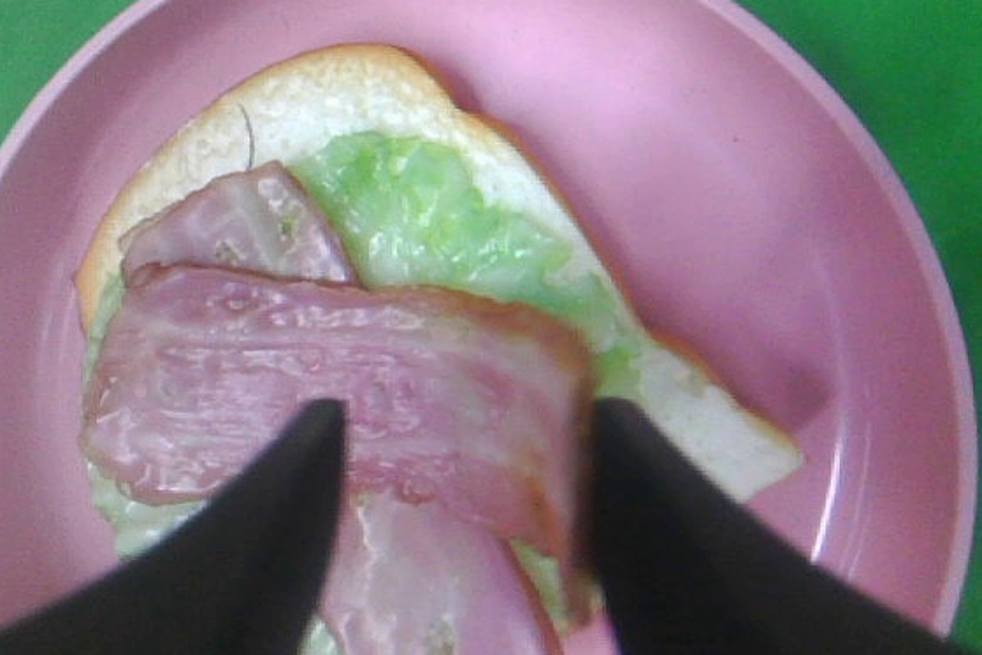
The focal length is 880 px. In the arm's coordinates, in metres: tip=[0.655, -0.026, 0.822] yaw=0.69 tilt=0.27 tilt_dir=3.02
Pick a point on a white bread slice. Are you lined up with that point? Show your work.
White bread slice: pixel (311, 86)
Going straight down, the gripper lands at: (504, 380)
Gap right in the picture ≈ -0.043 m
Gap up in the picture ≈ 0.051 m
Picture right, in the arm's axes = (cos(yaw), sin(yaw)) = (cos(0.69), sin(0.69)) = (0.771, 0.637)
Picture up, in the arm's axes = (-sin(yaw), cos(yaw)) = (-0.637, 0.771)
Move = gap right · picture right + gap up · picture up = -0.043 · (0.771, 0.637) + 0.051 · (-0.637, 0.771) = (-0.066, 0.012) m
New position = tip + move = (0.655, -0.026) + (-0.066, 0.012) = (0.589, -0.014) m
Distance to move = √((-0.066)² + 0.012²) = 0.067 m
Lined up (within 0.02 m)? 0.067 ≥ 0.02, so no
